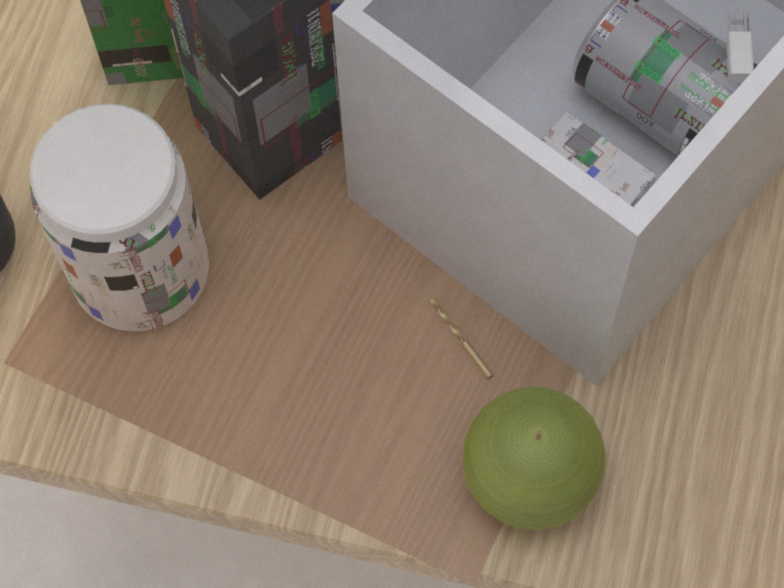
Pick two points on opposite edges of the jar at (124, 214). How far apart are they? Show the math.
Real size ≈ 8.5 cm
Endpoints: (53, 249), (189, 184)
Apparent size = √((189 − 53)² + (249 − 184)²) = 151 px
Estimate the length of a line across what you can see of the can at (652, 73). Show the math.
Real size ≈ 7.3 cm
Endpoints: (622, 116), (691, 20)
Apparent size = √((691 − 622)² + (116 − 20)²) = 118 px
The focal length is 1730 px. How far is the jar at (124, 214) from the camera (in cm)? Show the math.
Distance = focal length × real size / apparent size = 1730 × 8.5 / 151 = 97.4 cm
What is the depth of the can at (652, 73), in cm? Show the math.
Distance = focal length × real size / apparent size = 1730 × 7.3 / 118 = 107.0 cm
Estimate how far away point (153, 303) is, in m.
1.034
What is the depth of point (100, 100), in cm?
113.7
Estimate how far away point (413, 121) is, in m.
0.938
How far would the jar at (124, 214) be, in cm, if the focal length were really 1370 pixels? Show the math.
Distance = focal length × real size / apparent size = 1370 × 8.5 / 151 = 77.1 cm
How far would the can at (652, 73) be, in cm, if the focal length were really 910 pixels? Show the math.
Distance = focal length × real size / apparent size = 910 × 7.3 / 118 = 56.3 cm
